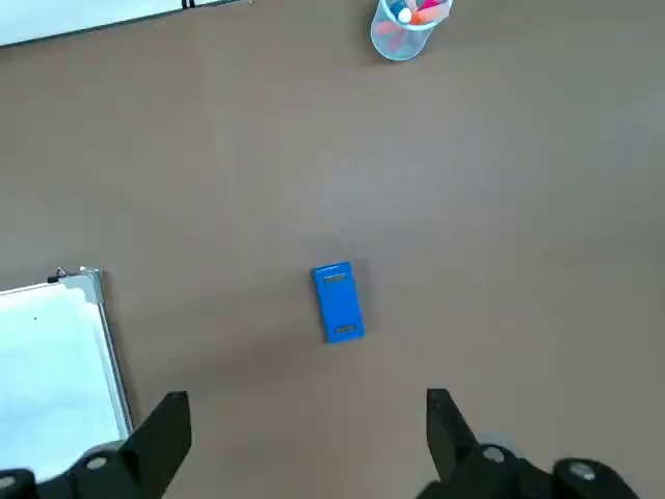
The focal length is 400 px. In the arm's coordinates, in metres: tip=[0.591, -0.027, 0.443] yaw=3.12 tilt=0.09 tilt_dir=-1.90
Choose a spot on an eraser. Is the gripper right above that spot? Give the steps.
Eraser: pixel (339, 300)
Going straight down, the gripper lands at: (321, 281)
Error right in the image ≈ 0.025 m
Error up in the image ≈ -0.026 m
Image right, in the arm's axes = (cos(yaw), sin(yaw)) = (cos(3.12), sin(3.12)) = (-1.000, 0.022)
Image up, in the arm's axes = (-sin(yaw), cos(yaw)) = (-0.022, -1.000)
Move = error right · image right + error up · image up = 0.025 · (-1.000, 0.022) + (-0.026) · (-0.022, -1.000) = (-0.024, 0.027) m
Target = tip + move = (0.591, -0.027) + (-0.024, 0.027) = (0.567, 0.000) m
Distance to move = √((-0.024)² + 0.027²) = 0.036 m
Lined up (within 0.02 m)? 0.036 ≥ 0.02, so no
